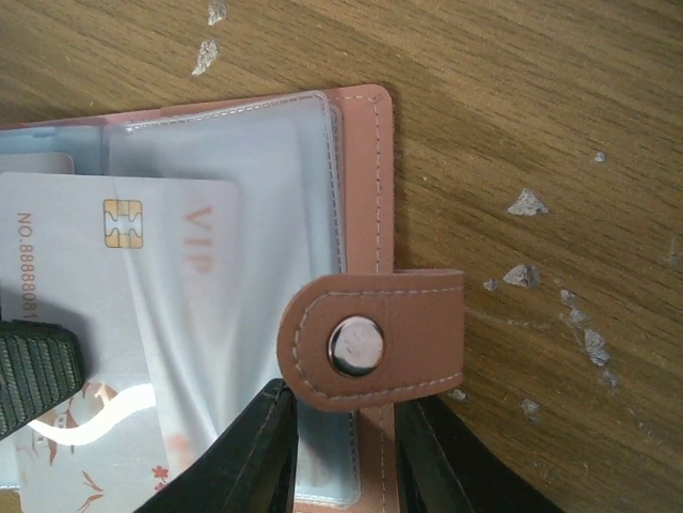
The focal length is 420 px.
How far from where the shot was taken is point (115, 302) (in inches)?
3.94

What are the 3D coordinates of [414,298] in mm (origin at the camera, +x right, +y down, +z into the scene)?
(12, 7, 71)

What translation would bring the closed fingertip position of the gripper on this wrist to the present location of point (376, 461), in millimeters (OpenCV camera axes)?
(7, 15, 2)

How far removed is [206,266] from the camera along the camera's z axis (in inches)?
3.80

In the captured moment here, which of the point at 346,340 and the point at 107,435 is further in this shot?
the point at 107,435

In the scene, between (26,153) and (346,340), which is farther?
(26,153)

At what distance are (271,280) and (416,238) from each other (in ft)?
0.11

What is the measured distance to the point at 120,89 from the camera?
111mm

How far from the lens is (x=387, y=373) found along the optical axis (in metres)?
0.07

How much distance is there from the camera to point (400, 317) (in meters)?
0.07

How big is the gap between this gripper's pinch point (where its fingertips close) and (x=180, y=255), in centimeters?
5.1

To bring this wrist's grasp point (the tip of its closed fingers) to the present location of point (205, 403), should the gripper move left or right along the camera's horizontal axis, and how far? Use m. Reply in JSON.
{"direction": "left", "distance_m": 0.033}

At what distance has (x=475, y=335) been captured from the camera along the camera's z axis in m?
0.09

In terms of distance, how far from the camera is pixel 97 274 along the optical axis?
0.10 m

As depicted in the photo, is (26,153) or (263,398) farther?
(26,153)

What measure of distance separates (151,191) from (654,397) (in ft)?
0.38

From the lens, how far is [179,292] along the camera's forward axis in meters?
0.10

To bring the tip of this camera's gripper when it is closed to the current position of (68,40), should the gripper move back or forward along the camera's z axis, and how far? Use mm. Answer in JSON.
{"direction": "forward", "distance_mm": 18}

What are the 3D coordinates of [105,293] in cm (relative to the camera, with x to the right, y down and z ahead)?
(-5.7, 0.8, 10.0)

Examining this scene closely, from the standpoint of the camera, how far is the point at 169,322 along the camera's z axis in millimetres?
99

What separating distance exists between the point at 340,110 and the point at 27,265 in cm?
8.4

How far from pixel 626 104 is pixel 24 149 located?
0.14 m

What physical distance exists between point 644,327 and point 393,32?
82mm

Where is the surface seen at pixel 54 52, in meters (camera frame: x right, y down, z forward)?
(-0.080, -0.057, 0.115)
